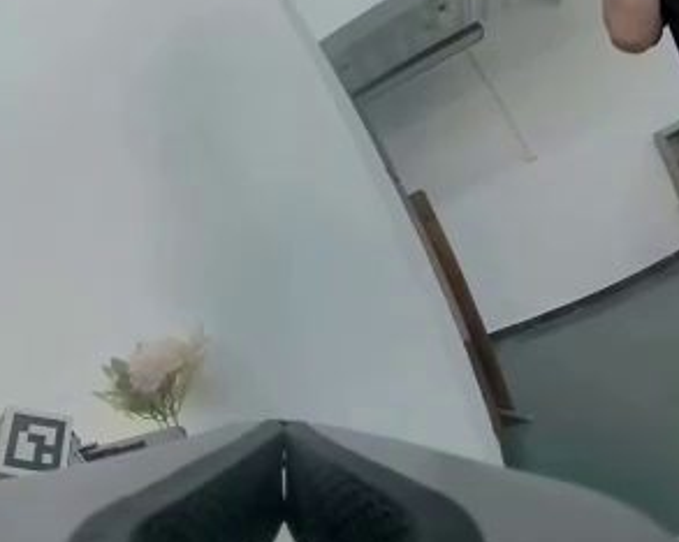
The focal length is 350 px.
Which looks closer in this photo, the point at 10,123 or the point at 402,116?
the point at 10,123

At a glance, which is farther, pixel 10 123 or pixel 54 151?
pixel 10 123

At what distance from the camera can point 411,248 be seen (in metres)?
0.37

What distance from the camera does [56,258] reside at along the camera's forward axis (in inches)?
21.77

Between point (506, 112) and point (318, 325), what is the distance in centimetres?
293.9

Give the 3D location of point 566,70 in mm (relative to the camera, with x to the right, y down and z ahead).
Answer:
(1889, -1565, 2398)

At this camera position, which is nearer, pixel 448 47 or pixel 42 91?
pixel 42 91

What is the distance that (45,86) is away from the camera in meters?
0.54

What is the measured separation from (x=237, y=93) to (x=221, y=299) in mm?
269

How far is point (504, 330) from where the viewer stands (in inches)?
112.70

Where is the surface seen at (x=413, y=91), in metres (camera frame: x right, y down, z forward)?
(0.672, -1.527, 2.806)

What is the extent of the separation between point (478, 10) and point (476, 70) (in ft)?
1.60

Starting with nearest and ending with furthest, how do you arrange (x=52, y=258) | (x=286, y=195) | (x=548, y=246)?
(x=286, y=195) → (x=52, y=258) → (x=548, y=246)

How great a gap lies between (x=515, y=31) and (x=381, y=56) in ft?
3.92

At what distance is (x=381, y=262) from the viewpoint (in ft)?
1.21

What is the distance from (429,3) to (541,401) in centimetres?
262.9

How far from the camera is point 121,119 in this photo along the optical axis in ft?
1.52

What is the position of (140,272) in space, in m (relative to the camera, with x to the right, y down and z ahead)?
(-0.302, 0.004, 0.477)

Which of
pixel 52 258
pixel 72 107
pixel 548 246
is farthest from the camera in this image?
pixel 548 246

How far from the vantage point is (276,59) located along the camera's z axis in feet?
1.24

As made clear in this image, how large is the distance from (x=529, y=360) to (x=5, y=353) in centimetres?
281.0

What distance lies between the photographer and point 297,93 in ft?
1.23

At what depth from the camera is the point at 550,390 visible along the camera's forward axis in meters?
1.89
